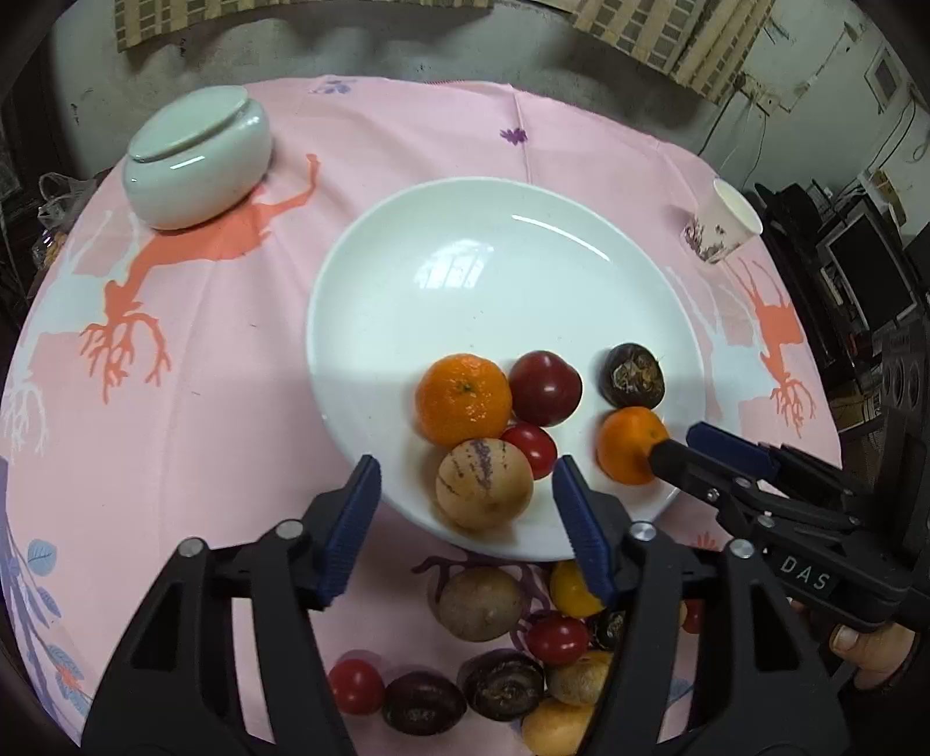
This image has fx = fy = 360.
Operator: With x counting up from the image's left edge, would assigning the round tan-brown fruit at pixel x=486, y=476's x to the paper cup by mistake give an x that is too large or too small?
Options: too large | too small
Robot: too small
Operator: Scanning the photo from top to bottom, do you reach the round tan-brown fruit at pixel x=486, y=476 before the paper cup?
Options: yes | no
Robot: no
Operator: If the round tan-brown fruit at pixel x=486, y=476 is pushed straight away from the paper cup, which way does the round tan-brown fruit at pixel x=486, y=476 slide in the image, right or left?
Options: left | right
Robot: left
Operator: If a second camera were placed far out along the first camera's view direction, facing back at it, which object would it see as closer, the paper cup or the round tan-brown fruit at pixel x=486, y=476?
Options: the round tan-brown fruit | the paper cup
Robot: the paper cup
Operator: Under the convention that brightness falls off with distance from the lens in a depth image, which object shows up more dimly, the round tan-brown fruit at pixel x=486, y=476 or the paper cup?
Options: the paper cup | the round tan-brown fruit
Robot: the paper cup
